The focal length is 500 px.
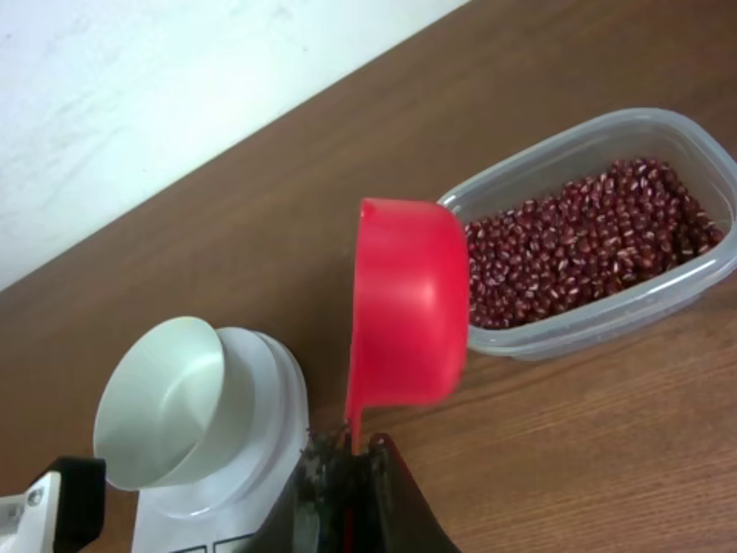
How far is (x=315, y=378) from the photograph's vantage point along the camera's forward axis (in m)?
0.389

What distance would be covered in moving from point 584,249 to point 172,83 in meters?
0.483

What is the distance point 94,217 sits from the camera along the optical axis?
0.682 metres

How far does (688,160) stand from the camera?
0.264 meters

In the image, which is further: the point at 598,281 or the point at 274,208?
the point at 274,208

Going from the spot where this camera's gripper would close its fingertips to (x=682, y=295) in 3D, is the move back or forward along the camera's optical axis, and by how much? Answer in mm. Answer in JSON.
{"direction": "forward", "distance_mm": 134}

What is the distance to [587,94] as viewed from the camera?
40.0cm

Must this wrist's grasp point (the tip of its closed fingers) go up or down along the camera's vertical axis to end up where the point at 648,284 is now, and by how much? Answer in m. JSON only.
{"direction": "up", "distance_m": 0.031}

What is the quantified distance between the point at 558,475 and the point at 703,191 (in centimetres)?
17.0

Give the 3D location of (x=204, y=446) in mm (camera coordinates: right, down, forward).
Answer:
(-101, 104, 304)

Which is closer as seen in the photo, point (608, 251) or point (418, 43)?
point (608, 251)

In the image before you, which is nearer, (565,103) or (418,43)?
(565,103)

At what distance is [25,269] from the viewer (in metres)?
0.735

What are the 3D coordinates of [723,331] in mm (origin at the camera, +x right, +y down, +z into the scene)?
(194, 30, 273)

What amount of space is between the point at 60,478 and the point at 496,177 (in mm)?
295

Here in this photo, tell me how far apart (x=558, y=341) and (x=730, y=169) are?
0.115 m

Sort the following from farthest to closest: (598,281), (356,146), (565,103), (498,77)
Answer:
1. (356,146)
2. (498,77)
3. (565,103)
4. (598,281)

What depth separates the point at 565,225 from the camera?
294 millimetres

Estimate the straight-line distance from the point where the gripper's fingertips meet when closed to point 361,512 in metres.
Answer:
0.017

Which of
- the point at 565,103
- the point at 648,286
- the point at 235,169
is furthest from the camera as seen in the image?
the point at 235,169

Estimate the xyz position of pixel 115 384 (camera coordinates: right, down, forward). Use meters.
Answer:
(-0.189, 0.081, 0.368)

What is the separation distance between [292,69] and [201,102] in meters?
0.113

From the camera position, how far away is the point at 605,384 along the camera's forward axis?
11.36 inches

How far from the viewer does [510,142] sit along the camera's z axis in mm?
413

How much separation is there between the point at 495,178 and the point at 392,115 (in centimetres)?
22.7

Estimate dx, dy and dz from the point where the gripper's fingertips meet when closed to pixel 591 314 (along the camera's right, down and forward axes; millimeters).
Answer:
(107, -17, 141)

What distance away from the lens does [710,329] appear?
277 mm
